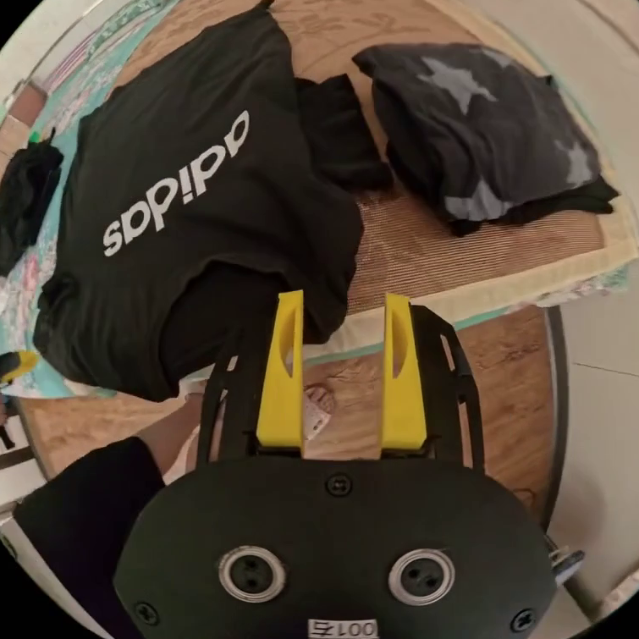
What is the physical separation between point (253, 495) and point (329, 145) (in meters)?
0.29

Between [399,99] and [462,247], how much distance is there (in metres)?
0.16

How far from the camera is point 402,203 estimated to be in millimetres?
215

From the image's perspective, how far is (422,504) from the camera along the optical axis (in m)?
0.04

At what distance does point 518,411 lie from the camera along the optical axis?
69.9 centimetres

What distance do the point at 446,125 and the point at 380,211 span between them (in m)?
0.10

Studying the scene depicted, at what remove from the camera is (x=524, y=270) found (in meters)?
0.20

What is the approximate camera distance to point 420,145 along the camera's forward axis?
0.500 ft

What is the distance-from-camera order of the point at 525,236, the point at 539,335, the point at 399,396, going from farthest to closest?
the point at 539,335, the point at 525,236, the point at 399,396

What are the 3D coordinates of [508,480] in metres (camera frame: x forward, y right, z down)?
(0.712, 0.824, 0.752)

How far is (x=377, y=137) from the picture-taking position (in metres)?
0.22

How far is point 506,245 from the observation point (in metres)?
0.20

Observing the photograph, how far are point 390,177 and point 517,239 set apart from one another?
16.3 cm

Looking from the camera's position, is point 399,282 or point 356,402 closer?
point 399,282

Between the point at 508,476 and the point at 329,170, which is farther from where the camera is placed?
the point at 508,476

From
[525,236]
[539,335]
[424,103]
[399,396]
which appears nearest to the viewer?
[399,396]

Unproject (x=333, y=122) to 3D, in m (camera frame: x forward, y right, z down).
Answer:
(0.217, 0.012, -0.229)

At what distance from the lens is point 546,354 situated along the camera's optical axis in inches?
26.56

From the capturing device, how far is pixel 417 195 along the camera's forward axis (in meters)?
0.21

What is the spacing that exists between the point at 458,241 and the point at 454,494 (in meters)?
0.23

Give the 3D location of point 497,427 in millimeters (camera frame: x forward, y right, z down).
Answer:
(713, 681, 441)

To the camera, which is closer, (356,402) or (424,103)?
(424,103)

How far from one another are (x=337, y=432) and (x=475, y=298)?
0.72 metres
